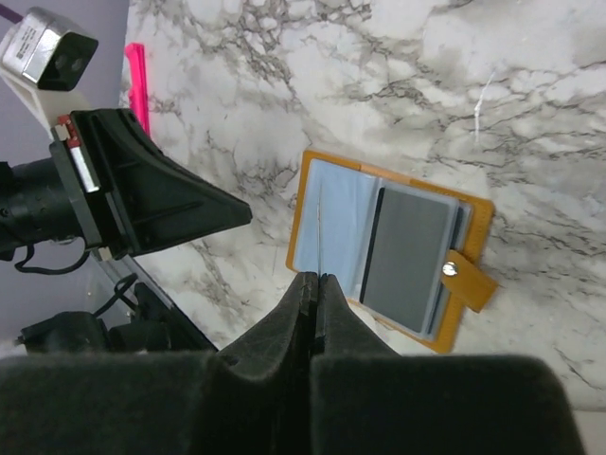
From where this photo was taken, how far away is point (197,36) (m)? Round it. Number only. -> 0.45
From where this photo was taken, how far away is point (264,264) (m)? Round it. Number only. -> 0.39
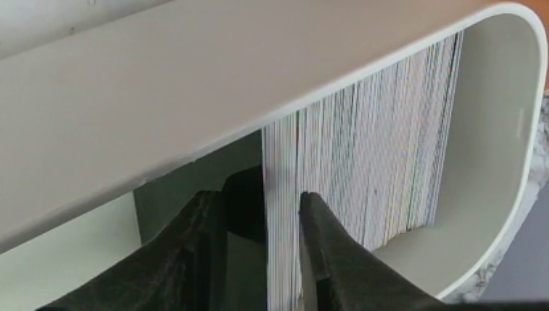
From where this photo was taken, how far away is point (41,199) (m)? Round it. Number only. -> 0.10
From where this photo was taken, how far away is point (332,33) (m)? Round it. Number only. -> 0.14
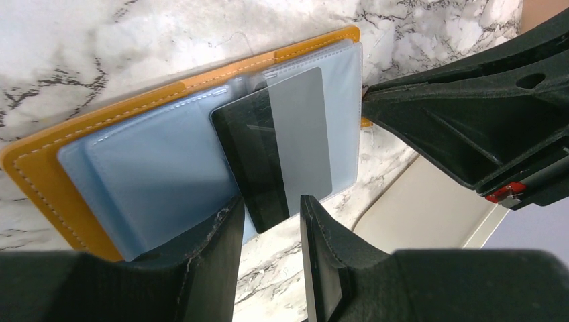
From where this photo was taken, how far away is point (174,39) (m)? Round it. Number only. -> 0.10
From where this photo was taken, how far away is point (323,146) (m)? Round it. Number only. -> 0.16
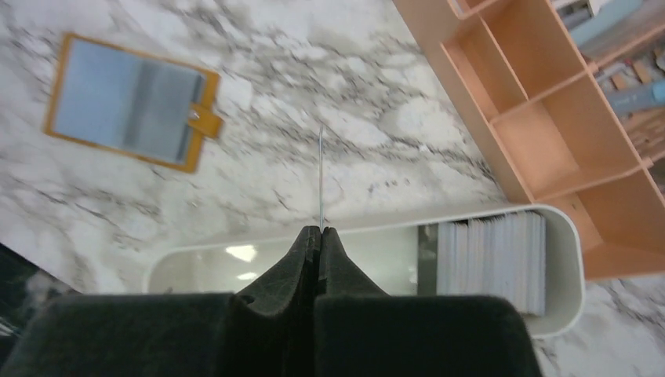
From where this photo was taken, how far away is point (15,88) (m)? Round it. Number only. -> 0.34
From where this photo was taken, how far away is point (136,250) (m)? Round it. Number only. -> 0.34
